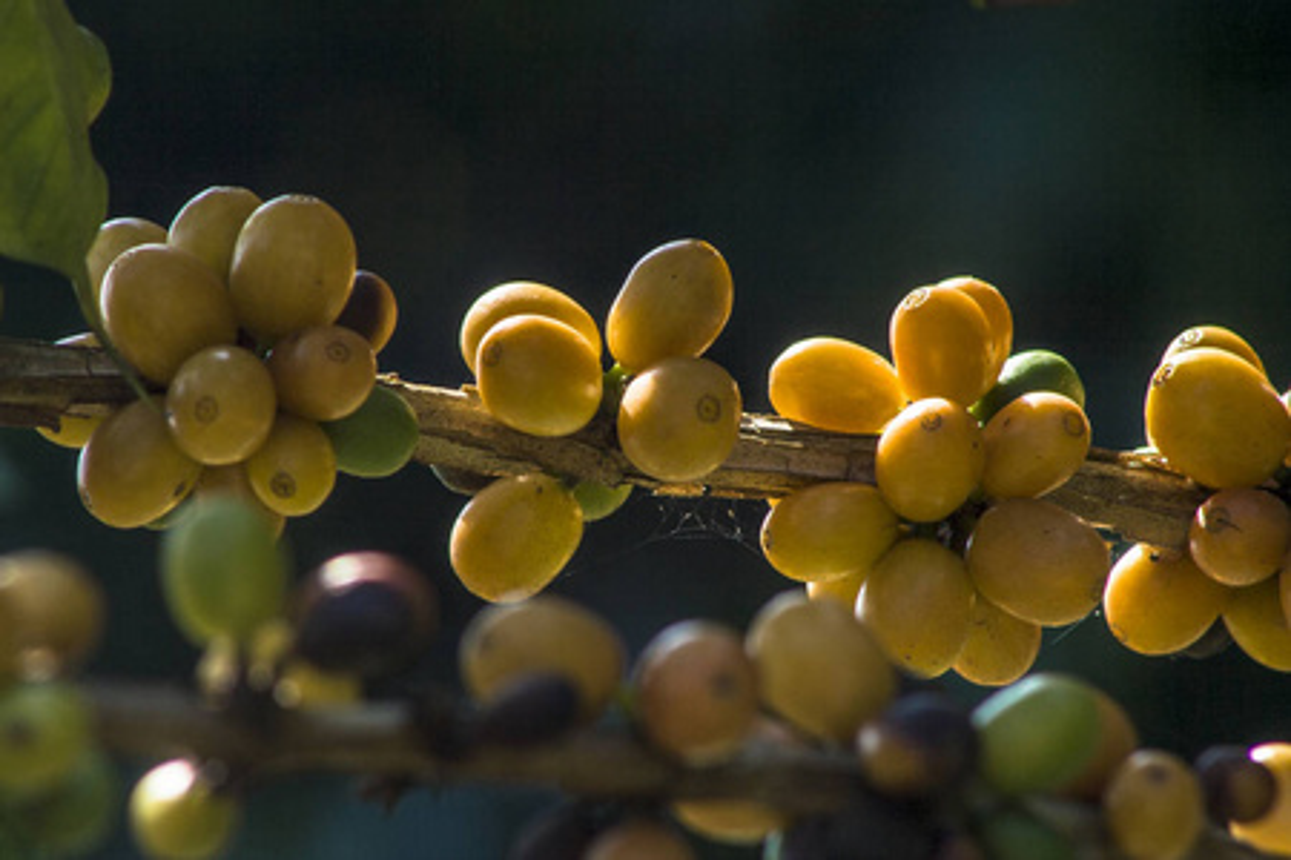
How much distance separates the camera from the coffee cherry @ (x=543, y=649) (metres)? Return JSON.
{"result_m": 0.185}
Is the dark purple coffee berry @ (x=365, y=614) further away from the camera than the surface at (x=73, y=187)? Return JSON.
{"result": false}
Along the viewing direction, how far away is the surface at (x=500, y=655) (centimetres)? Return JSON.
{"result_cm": 18.6}
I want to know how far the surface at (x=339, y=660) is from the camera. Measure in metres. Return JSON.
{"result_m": 0.180}
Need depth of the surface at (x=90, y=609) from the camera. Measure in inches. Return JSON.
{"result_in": 6.8}
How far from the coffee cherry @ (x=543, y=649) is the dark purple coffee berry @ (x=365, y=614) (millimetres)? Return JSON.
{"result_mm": 15}
